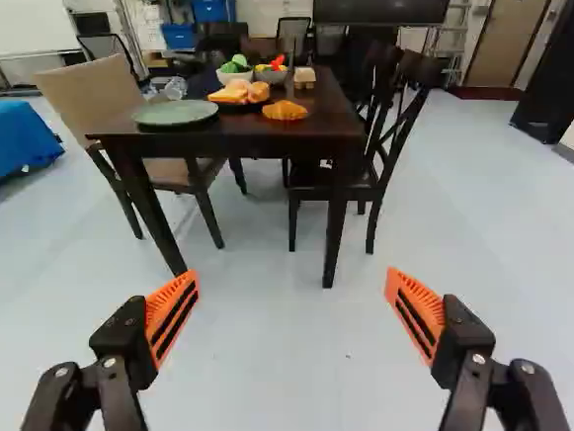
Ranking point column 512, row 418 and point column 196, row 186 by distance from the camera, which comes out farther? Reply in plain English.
Checking point column 512, row 418 against point column 196, row 186, the farther from the camera turns out to be point column 196, row 186.
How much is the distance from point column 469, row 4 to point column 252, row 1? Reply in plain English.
The direct distance between point column 469, row 4 and point column 252, row 1 works out to 329.7 centimetres.
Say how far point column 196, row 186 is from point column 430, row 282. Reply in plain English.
distance from point column 196, row 186 to point column 430, row 282 is roughly 115.3 centimetres
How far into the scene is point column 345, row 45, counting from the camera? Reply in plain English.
Point column 345, row 45 appears at a camera distance of 349.0 centimetres.
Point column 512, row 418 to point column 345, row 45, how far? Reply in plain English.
The segment joining point column 512, row 418 and point column 345, row 45 has a length of 433.5 centimetres.
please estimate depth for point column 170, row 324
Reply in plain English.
The estimated depth of point column 170, row 324 from the camera is 13.9 centimetres.
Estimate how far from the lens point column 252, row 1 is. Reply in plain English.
The depth of point column 252, row 1 is 351.4 centimetres.
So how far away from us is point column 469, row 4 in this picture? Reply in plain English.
Point column 469, row 4 appears at a camera distance of 345.7 centimetres.
